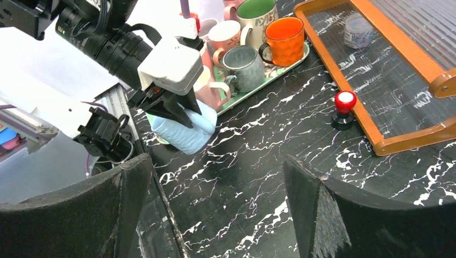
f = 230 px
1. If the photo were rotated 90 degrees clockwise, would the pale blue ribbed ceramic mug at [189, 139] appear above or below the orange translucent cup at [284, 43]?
above
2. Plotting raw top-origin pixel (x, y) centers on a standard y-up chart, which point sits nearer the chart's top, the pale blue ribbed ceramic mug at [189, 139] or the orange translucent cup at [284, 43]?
the pale blue ribbed ceramic mug
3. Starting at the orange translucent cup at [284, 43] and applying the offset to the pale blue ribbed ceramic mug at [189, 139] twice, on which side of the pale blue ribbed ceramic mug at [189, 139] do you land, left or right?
left
